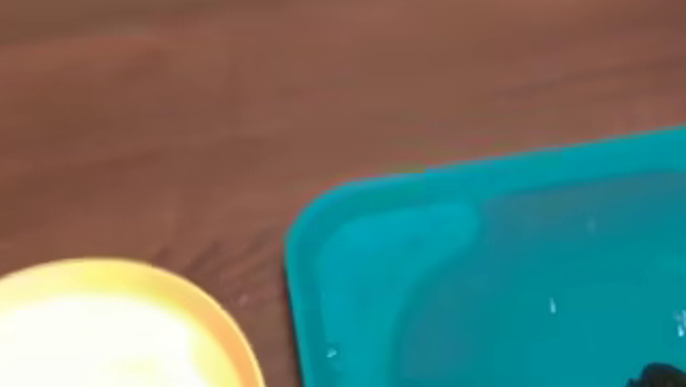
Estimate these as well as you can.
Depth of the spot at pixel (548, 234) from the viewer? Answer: Measured from the camera, the spot at pixel (548, 234) is 37.7 centimeters away.
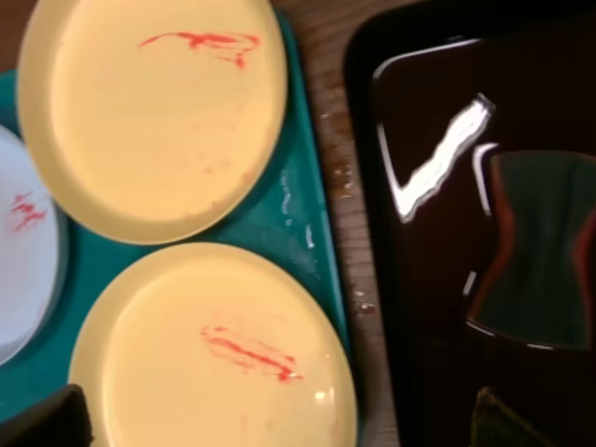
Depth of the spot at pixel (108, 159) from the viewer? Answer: Measured from the camera, the spot at pixel (108, 159) is 31.4 centimeters away.
